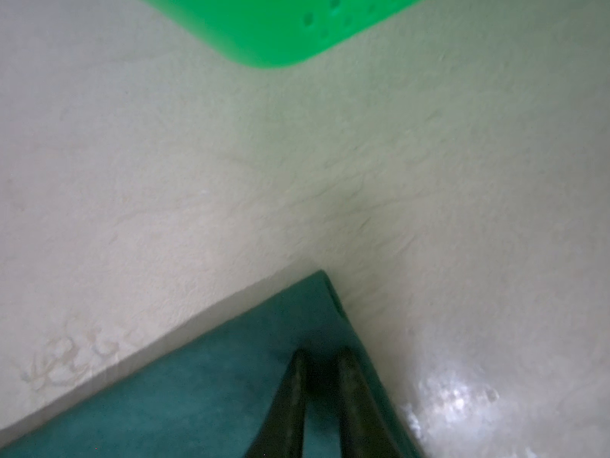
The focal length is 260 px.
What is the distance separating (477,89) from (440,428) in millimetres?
116

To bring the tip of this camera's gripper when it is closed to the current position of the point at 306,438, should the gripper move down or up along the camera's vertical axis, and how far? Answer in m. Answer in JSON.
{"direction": "down", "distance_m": 0.024}

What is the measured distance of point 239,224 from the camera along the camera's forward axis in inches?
4.12

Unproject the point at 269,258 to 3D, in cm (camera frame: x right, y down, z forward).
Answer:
(-1.4, 1.1, 10.3)

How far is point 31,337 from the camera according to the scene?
0.13 meters

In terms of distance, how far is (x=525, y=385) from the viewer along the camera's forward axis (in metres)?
0.09

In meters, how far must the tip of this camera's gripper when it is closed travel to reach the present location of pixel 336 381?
0.006

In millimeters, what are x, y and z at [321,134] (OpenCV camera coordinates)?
(7, -33, 97)

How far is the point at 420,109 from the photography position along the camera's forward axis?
0.294 feet

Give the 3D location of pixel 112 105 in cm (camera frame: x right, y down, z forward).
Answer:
(-8.1, -4.9, 11.4)

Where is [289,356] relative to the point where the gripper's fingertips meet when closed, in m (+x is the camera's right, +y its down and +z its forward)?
(-0.011, -0.005, 0.004)

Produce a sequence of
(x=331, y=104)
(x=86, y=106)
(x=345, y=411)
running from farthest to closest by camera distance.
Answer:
(x=86, y=106) → (x=331, y=104) → (x=345, y=411)

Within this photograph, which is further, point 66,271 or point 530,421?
point 66,271

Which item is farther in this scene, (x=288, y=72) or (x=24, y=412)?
(x=24, y=412)

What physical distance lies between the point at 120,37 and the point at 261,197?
8.7cm

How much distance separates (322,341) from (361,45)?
0.336ft

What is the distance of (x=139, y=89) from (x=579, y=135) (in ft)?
0.54

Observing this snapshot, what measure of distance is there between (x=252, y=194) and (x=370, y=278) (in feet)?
0.18

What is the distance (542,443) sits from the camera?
0.09m

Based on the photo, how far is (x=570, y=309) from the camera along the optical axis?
0.08 metres

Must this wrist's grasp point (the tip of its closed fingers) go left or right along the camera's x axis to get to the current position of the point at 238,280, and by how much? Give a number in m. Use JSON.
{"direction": "left", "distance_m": 0.032}

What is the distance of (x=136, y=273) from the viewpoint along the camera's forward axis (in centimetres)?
11.5

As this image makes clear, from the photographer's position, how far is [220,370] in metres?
0.10

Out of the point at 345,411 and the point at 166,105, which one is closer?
the point at 345,411

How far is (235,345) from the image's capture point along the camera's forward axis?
0.337 ft

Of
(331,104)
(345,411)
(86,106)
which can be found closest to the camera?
(345,411)

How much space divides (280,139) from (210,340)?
3.10 inches
